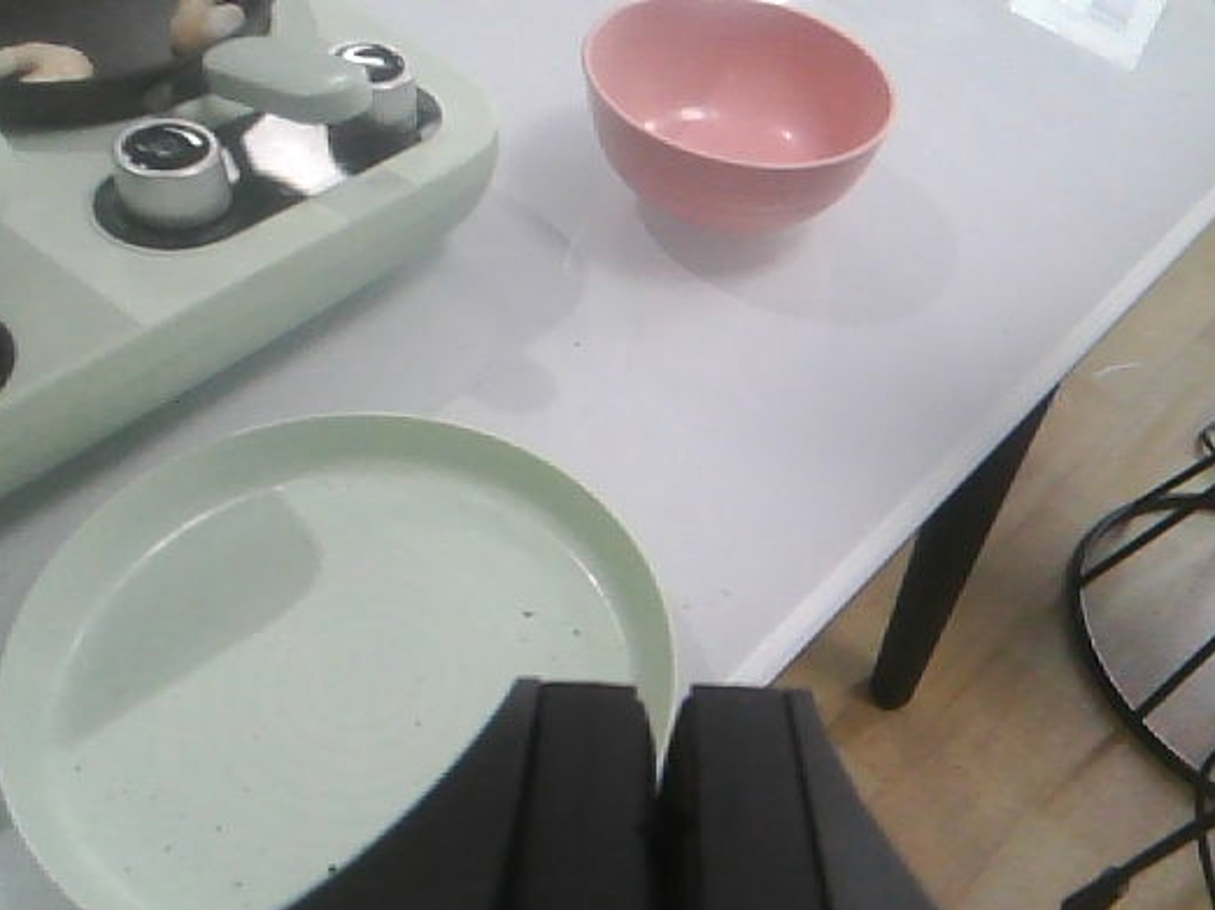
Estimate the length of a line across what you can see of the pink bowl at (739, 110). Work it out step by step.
Actual size ≈ 13.3 cm
Edges: (594, 116), (890, 116)
Size in pixels = 890 - 594 = 296 px
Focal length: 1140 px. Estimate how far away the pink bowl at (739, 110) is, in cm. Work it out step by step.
Depth = focal length * actual size / size in pixels = 1140 * 13.3 / 296 = 51.2 cm
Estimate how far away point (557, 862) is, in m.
0.085
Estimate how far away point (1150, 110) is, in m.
0.639
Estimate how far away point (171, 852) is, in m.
0.299
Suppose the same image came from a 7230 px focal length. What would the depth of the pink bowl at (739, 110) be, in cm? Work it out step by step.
Depth = focal length * actual size / size in pixels = 7230 * 13.3 / 296 = 324.9 cm
